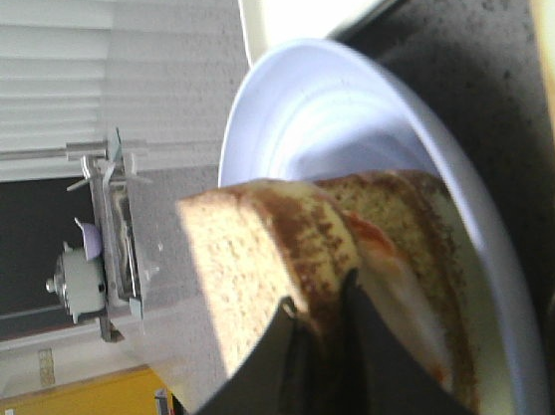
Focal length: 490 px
how far the plate seen at (317, 111) from gripper fingers
Roughly is fine. Spell it out. eleven centimetres
